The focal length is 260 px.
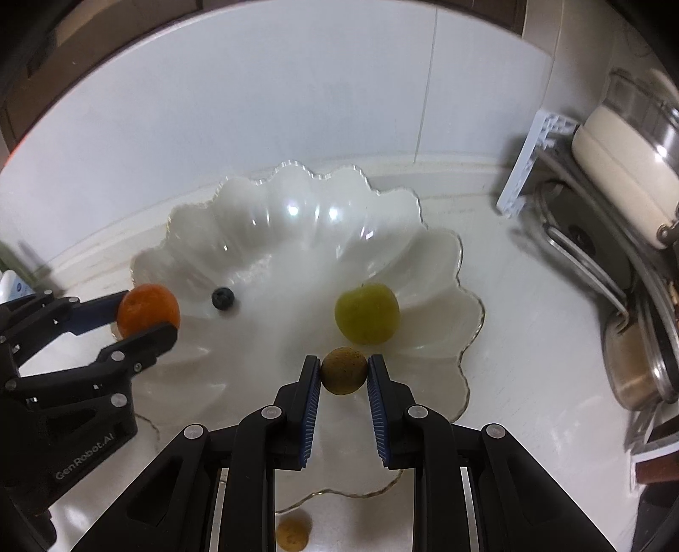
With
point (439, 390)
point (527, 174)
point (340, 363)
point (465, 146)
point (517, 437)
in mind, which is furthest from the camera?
point (465, 146)

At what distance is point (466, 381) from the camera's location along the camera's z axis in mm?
136

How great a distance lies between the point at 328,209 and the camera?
24.8 centimetres

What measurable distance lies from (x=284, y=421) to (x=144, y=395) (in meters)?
0.15

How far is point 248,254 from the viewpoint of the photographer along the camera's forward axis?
0.25 metres

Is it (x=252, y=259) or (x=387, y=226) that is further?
(x=252, y=259)

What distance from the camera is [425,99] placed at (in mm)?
212

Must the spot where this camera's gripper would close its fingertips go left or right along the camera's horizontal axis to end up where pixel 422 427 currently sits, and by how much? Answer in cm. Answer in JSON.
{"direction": "right", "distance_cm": 2.2}

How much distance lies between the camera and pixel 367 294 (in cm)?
18.2

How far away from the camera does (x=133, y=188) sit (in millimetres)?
206

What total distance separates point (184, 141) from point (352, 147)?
17.7 centimetres

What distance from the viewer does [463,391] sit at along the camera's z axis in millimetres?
131

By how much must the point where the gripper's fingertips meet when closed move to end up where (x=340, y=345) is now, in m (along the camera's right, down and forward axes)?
(-0.003, 0.006, 0.080)

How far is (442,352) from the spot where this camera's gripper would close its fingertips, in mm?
75

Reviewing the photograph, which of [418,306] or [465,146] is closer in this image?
[418,306]

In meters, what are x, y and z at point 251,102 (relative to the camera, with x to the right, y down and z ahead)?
(-0.084, -0.172, 0.182)

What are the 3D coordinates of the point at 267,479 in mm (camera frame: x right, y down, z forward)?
(-18, 45, 49)

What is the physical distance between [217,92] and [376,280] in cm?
23.0

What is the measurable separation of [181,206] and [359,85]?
0.679 ft

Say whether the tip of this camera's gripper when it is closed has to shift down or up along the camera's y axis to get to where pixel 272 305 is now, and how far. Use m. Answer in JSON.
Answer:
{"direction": "up", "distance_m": 0.024}

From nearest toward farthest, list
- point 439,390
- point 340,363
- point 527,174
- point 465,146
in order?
point 340,363 < point 439,390 < point 527,174 < point 465,146

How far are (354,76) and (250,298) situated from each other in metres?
0.23

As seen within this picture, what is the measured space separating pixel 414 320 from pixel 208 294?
0.621 ft

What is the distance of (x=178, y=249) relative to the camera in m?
0.22

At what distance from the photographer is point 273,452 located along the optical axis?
6.1cm

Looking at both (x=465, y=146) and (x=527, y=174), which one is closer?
(x=527, y=174)

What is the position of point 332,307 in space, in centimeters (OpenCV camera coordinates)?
(-0.9, 1.3, 22.7)
